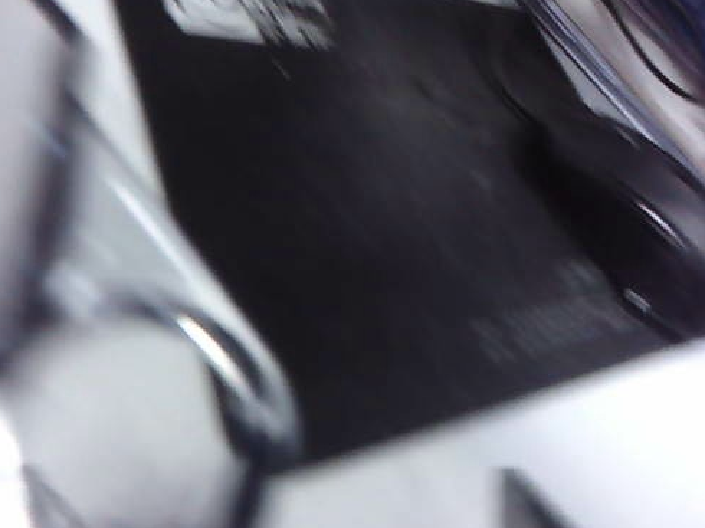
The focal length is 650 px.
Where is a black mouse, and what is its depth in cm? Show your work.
Pixel: (636, 209)
Edge pixels: (589, 254), (694, 178)
Size in pixels = √((694 − 589)² + (254 − 178)²) = 130 px
Physical size ≈ 5.3 cm
Depth = focal length × physical size ÷ size in pixels = 650 × 5.3 ÷ 130 = 26.5 cm
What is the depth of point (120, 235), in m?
0.170
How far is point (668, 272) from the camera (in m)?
0.265
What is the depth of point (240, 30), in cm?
24.0
